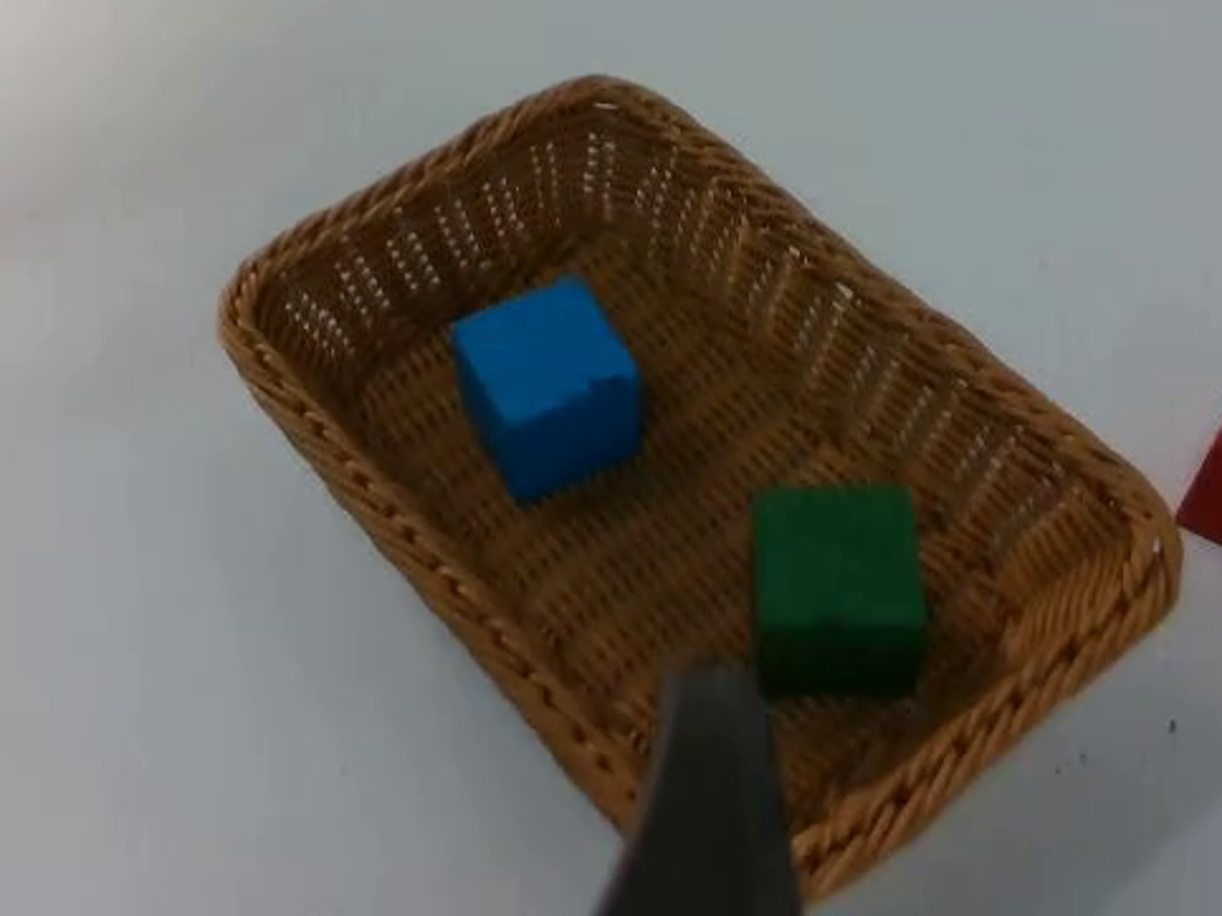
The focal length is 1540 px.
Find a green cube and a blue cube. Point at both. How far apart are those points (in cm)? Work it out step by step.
Green cube: at (841, 611), depth ≈ 45.5 cm
Blue cube: at (550, 383), depth ≈ 51.3 cm
Gap in the image plane ≈ 10.8 cm
Depth gap = 51.3 - 45.5 = 5.8 cm
Straight-line distance = √(gap in the image plane² + depth gap²) = √(10.8² + 5.8²) = 12.3 cm
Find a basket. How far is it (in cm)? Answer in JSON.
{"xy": [790, 365], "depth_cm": 56.3}
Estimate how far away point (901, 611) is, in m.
0.454
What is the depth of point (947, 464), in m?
0.522
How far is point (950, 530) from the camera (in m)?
0.526
